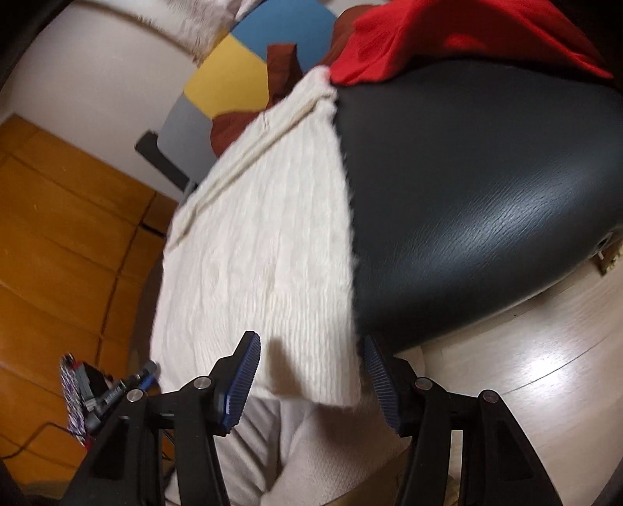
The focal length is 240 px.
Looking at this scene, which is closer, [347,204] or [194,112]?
[347,204]

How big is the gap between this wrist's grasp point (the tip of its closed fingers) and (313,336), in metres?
0.002

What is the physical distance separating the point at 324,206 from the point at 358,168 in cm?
3.7

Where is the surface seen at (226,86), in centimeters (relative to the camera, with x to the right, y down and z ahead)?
(-37.4, -81.9, 78.5)

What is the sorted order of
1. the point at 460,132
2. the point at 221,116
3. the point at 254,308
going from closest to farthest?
the point at 460,132 → the point at 254,308 → the point at 221,116

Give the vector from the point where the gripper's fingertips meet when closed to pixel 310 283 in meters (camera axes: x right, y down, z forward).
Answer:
(-0.001, -0.028, 0.014)

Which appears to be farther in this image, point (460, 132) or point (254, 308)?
point (254, 308)

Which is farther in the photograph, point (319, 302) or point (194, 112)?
point (194, 112)

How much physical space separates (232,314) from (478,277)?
18.1 cm

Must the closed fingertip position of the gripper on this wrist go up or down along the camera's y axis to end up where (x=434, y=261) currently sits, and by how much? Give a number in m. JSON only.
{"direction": "up", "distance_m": 0.040}

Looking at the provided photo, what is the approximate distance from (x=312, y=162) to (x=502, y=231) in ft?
0.55

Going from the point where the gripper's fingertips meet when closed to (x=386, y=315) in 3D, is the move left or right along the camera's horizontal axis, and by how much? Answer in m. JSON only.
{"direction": "right", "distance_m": 0.035}

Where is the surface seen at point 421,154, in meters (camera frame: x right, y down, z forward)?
(0.068, -0.069, 0.121)

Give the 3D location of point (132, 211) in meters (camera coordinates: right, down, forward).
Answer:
(-1.191, -0.389, 1.246)

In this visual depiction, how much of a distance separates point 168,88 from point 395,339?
5.145ft

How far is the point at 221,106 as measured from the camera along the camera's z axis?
858 mm

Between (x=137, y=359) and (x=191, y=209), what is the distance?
1.875 ft

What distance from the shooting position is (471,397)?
0.206 ft

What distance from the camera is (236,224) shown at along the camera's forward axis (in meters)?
0.26

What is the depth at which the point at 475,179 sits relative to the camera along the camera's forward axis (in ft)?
0.30

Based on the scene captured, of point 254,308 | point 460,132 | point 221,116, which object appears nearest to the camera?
point 460,132

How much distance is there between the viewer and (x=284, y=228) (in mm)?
187

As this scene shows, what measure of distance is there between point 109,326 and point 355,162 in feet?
4.57

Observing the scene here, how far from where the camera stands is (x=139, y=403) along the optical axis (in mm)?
54

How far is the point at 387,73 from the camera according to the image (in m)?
0.18

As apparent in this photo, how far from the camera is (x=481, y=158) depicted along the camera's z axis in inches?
3.56

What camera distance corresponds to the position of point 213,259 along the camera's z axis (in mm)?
268
